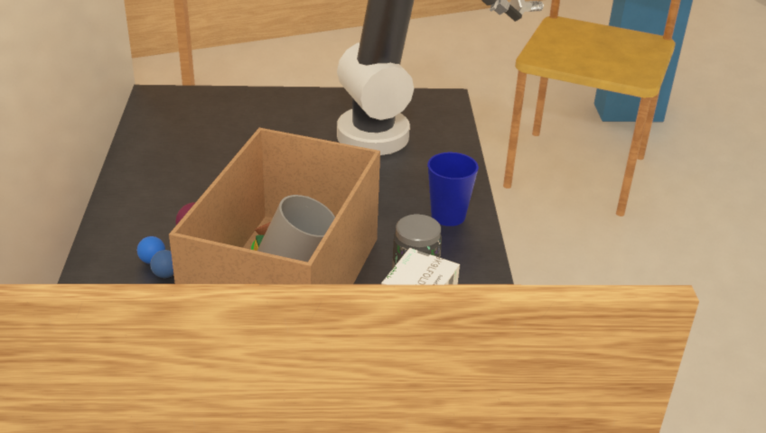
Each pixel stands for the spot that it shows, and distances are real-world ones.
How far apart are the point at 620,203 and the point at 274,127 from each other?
153.4 centimetres

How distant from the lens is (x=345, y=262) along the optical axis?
53.40 inches

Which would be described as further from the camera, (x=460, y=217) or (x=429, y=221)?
(x=460, y=217)

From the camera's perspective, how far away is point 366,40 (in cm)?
164.7

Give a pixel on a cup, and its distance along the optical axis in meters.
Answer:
[451,190], 1.507 meters

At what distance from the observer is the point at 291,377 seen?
30.17 inches

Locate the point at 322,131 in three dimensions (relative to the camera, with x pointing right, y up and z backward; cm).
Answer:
(-11.6, 16.5, -180.0)

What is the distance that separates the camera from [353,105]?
173.2 cm

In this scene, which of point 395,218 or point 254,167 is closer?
point 254,167

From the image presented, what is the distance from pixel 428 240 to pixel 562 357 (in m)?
0.58

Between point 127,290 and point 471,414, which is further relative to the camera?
point 471,414

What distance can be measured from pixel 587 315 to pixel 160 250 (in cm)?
85.7

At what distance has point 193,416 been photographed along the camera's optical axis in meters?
0.79

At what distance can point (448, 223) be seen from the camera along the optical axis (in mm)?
1555

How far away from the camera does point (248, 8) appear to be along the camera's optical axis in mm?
3891

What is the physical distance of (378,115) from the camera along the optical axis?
1690 mm

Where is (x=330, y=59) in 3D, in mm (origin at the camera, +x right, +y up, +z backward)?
(-219, 650, -3861)

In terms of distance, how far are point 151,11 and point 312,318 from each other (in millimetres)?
3256
